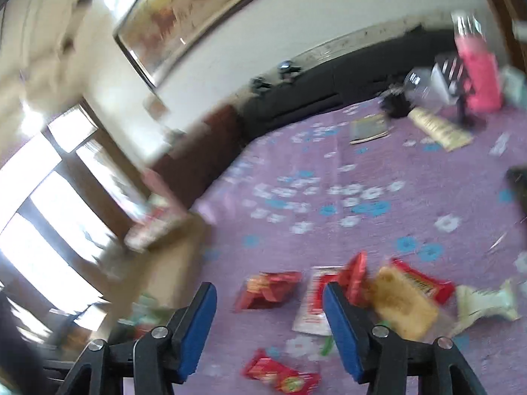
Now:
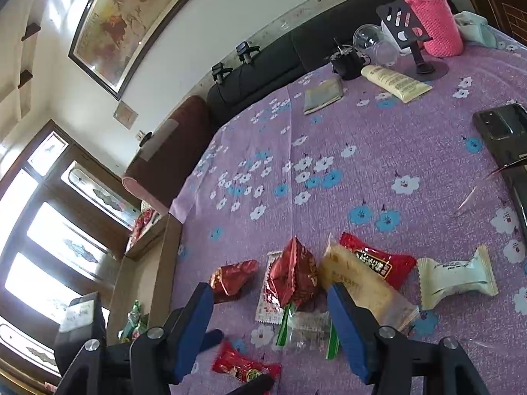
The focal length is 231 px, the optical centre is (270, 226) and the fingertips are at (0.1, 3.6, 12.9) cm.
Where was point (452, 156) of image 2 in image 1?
[487, 203]
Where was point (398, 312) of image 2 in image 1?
[441, 328]
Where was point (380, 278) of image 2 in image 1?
[427, 299]
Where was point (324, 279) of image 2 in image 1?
[375, 296]
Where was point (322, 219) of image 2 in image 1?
[369, 243]
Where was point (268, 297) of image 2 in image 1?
[310, 309]
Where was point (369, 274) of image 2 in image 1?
[420, 295]
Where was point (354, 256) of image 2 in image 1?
[406, 278]
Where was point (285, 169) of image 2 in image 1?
[330, 191]
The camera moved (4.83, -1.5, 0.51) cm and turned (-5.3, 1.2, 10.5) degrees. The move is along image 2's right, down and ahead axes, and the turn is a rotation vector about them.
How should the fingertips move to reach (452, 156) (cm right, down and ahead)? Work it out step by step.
Match in image 1: (487, 203)
Lens distortion: too large to triangulate
Estimated depth ≈ 15.6 cm
Right of the camera ≈ 16.8 cm
Down from the camera ≈ -6.5 cm
From the fingertips = (right, down, depth) − fingertips = (16.8, -6.5, 15.6) − (0.1, 3.6, 12.9) = (16.7, -10.1, 2.7) cm
If I closed now, would that point be between the fingertips? no
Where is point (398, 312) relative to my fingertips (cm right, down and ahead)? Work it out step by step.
Match in image 1: (441, 328)
Lens distortion: too large to triangulate
Estimated depth ≈ 11.5 cm
Right of the camera ≈ 7.6 cm
Down from the camera ≈ 5.1 cm
From the fingertips = (right, down, depth) − fingertips = (7.6, 5.1, 11.5) − (0.1, 3.6, 12.9) = (7.5, 1.5, -1.4) cm
If I closed now, would that point be between the fingertips? no
